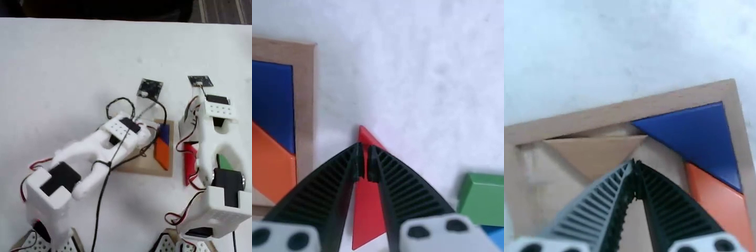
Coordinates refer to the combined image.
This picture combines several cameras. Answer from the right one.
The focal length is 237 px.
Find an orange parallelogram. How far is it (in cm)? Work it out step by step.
Position in the image: (716, 207)
Edges: (685, 163), (751, 229)
Apparent size = sqrt((751 - 685)^2 + (229 - 163)^2) = 93 px
True size ≈ 4.9 cm
Distance from the camera = focal length * true size / apparent size = 237 * 4.9 / 93 = 12.5 cm
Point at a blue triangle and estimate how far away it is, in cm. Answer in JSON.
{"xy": [696, 134], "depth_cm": 11.8}
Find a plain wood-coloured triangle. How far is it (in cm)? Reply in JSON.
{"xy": [593, 152], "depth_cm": 11.4}
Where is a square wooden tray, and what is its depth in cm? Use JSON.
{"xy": [638, 107], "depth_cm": 11.5}
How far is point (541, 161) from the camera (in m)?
0.114
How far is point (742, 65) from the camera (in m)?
0.131
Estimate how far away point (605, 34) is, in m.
0.119
